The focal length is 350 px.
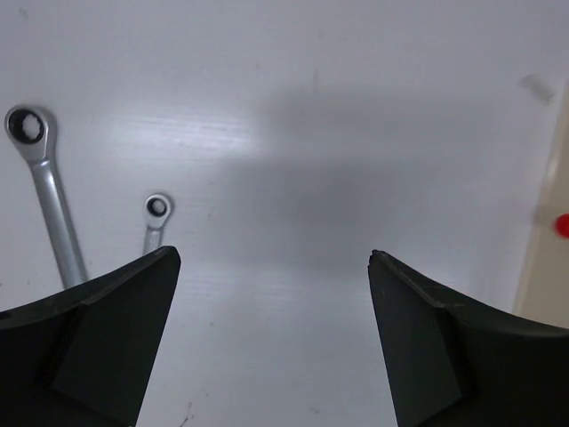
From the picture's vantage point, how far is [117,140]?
0.267 m

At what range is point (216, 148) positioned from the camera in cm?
27.1

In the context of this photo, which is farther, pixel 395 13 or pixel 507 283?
pixel 507 283

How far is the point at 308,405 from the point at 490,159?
27.0 cm

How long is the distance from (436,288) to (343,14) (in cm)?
22.7

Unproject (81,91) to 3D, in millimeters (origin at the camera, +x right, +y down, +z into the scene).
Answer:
(-151, -93, 258)

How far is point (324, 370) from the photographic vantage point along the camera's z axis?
320 mm

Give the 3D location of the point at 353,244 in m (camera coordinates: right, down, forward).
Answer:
(0.058, 0.023, 0.292)

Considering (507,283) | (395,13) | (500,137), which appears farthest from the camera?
(507,283)

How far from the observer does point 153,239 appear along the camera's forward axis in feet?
0.936

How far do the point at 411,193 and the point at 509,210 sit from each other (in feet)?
0.286

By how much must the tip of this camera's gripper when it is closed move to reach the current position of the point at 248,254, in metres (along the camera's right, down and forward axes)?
(-0.024, 0.015, 0.142)

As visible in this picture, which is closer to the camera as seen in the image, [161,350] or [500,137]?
[500,137]

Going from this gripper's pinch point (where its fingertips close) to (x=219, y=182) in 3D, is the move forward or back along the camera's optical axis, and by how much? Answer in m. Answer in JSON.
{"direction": "forward", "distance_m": 0.127}

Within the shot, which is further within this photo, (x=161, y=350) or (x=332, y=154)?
(x=161, y=350)

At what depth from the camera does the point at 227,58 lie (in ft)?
0.839

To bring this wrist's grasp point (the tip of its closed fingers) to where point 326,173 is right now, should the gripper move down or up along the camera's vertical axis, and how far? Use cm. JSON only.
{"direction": "up", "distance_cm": 5.1}

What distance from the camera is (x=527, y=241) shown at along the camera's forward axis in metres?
0.297

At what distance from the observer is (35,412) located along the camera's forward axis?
0.070 m

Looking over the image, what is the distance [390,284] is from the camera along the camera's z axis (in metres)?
0.117

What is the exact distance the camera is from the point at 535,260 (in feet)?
0.990

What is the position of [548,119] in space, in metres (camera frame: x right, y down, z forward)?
(0.210, -0.077, 0.274)

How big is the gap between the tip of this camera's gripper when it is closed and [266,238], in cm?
14.0

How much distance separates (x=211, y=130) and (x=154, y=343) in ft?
0.595

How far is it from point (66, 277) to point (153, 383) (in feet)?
0.405

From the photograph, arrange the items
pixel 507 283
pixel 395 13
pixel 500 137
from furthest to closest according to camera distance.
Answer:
pixel 507 283 > pixel 500 137 > pixel 395 13

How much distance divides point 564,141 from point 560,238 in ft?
0.272
